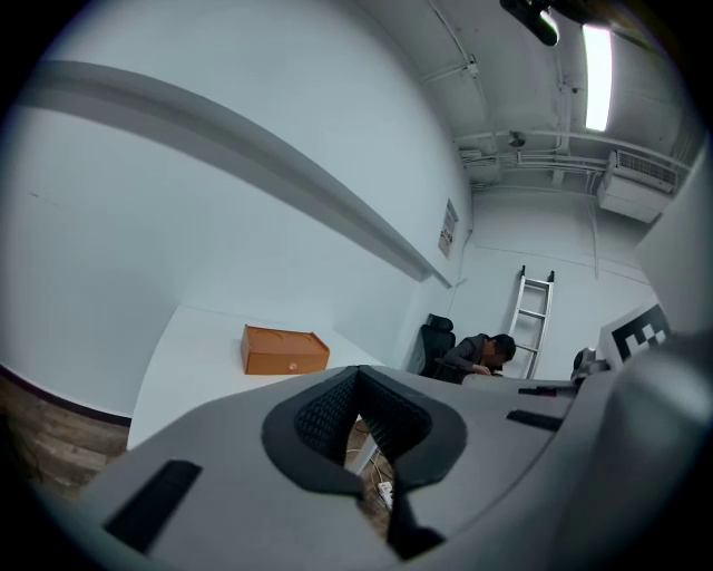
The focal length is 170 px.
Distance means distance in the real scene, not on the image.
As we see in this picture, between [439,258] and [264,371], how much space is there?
1732mm

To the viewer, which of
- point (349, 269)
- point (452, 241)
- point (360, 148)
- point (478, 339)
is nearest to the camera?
point (360, 148)

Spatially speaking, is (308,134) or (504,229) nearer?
(308,134)

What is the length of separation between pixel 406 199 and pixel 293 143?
2.651ft

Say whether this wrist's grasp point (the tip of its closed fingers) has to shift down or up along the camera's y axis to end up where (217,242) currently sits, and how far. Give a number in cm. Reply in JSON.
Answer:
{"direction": "up", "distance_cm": 22.8}

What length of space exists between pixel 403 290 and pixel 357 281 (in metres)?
0.630

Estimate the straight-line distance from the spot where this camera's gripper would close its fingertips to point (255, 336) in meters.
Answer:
0.453

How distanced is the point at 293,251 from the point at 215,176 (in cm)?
48.8

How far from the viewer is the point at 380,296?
134.8cm

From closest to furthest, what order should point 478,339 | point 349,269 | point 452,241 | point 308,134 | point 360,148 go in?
point 308,134
point 360,148
point 349,269
point 478,339
point 452,241

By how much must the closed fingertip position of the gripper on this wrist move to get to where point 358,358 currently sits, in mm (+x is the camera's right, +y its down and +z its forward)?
(-2, 285, 628)

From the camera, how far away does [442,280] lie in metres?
1.903

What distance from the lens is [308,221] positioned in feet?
2.703

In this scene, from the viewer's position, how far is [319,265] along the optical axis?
92.2 cm

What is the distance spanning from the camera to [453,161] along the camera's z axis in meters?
1.572

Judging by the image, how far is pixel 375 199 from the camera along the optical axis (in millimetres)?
886

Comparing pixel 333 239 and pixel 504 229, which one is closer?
pixel 333 239

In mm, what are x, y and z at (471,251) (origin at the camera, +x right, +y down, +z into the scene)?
(1636, -480, 2102)

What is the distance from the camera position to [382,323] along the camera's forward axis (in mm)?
1443

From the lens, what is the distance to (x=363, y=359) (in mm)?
747

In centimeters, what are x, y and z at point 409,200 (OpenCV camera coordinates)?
(37.7, -61.0, 110.3)

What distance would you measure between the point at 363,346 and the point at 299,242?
0.947m

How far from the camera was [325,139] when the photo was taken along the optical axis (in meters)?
0.611

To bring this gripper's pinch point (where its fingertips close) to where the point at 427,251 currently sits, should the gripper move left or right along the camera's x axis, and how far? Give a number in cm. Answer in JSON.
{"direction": "right", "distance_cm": 61.5}

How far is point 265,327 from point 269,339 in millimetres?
283

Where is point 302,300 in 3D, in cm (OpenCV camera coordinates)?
(-29.6, 8.4, 89.0)
